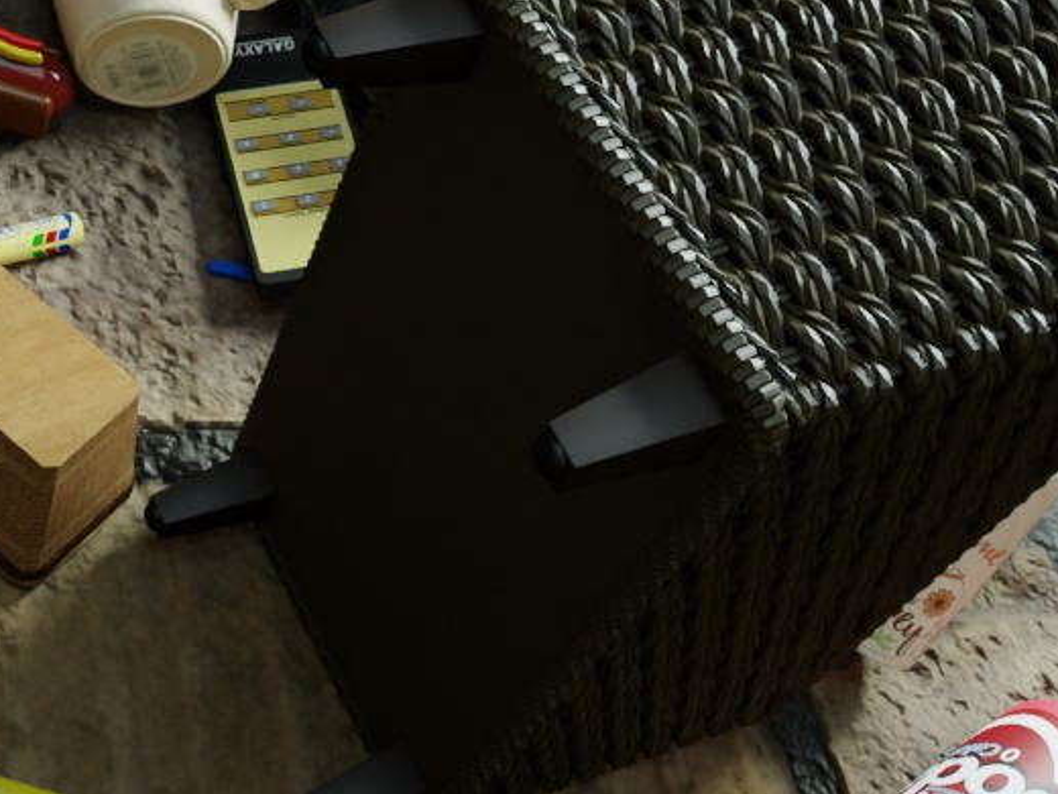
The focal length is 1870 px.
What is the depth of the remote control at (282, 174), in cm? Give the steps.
Edge pixels: (282, 32), (282, 285)
Real size across the line of sight ≈ 10.4 cm
Apparent size = 285 - 32 = 253 px
Distance from the camera = focal length × real size / apparent size = 1870 × 10.4 / 253 = 76.9 cm
